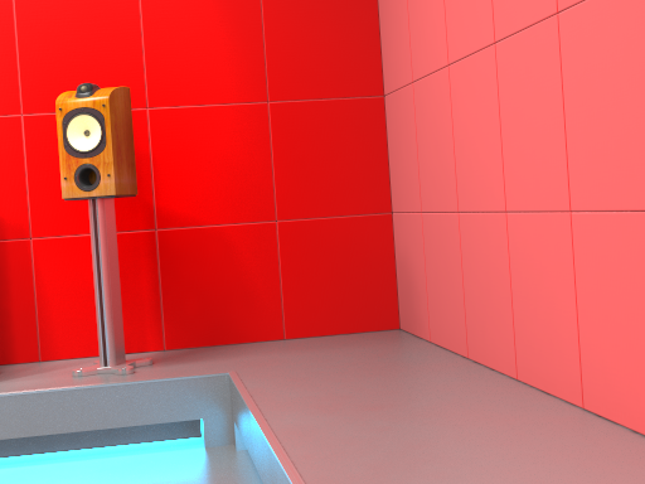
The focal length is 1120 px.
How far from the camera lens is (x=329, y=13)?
4707 mm

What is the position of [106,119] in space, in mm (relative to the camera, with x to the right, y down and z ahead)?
(-772, -440, 4001)

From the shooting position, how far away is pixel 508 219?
10.8ft

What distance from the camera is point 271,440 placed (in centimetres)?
271

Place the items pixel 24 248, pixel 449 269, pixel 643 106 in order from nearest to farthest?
pixel 643 106
pixel 449 269
pixel 24 248

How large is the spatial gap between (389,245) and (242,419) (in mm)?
1535

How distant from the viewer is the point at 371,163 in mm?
4750

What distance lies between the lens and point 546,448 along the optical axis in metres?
2.44

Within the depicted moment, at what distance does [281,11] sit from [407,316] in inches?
54.3

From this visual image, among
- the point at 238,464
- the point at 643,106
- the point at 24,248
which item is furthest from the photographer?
the point at 24,248

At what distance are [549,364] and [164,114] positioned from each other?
2198 millimetres

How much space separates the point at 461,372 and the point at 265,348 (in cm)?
115

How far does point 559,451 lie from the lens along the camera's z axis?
7.85ft

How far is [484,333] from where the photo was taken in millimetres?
3598

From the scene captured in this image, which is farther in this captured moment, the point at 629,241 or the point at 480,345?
the point at 480,345

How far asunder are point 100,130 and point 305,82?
1.04 m

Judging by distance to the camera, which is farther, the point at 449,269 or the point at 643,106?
the point at 449,269

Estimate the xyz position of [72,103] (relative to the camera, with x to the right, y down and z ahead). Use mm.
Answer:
(-897, -496, 4019)

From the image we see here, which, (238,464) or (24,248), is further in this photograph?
(24,248)

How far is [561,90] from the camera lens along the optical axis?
2.80m

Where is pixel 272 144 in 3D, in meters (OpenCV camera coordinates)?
(-0.21, -0.41, 4.68)

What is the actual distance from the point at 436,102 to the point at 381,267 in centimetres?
103

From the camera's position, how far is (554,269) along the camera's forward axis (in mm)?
2938
